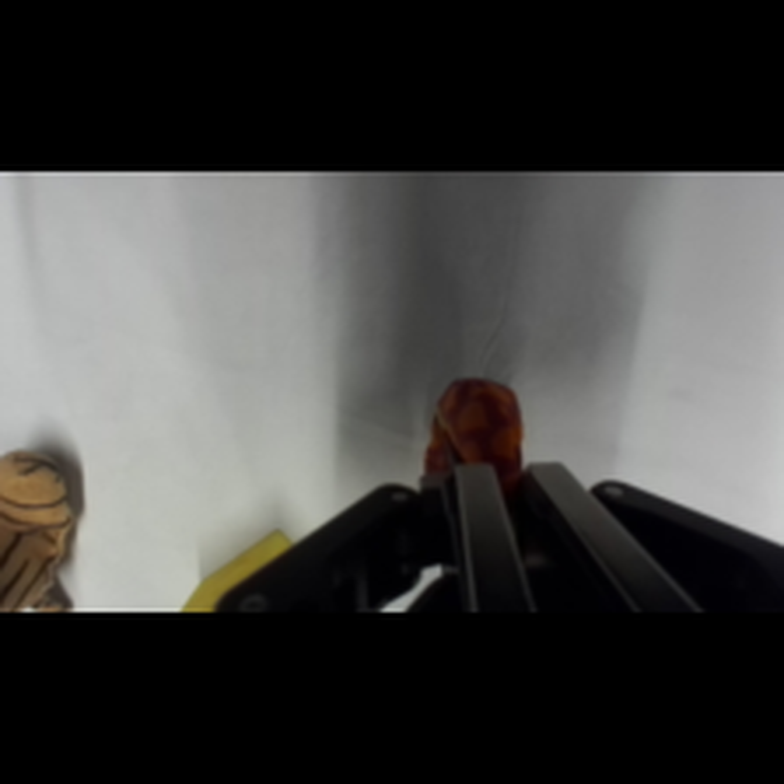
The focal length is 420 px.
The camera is 0.20m above the work surface.
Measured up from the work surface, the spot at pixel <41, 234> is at 0.00m.
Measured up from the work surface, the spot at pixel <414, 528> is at 0.10m.
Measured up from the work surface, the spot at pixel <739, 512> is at 0.00m.
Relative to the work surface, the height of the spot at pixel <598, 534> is 0.12m.
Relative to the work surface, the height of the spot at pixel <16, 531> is 0.02m.
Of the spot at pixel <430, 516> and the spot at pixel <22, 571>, the spot at pixel <22, 571> is lower.
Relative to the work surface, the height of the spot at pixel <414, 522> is 0.10m.
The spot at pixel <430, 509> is 0.09m above the work surface.
